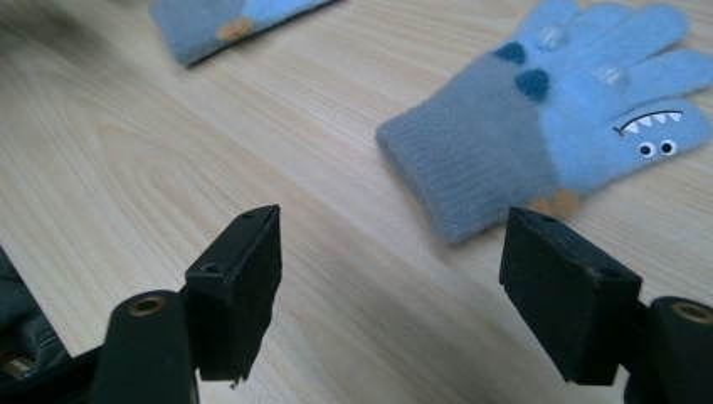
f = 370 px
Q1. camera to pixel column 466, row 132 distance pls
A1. Roughly 13.2 cm.

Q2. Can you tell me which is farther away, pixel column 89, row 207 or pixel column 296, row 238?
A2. Pixel column 89, row 207.

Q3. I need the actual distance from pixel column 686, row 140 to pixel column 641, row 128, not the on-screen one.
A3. Roughly 1.5 cm.

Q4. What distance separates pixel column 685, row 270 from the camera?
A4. Roughly 11.2 cm.

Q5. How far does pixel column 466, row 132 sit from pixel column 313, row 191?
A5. Roughly 6.4 cm.

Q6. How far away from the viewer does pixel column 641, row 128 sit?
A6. Roughly 13.3 cm.

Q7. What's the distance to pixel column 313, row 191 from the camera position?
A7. Roughly 15.2 cm.

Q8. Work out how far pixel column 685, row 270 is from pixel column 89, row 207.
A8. Roughly 23.7 cm.

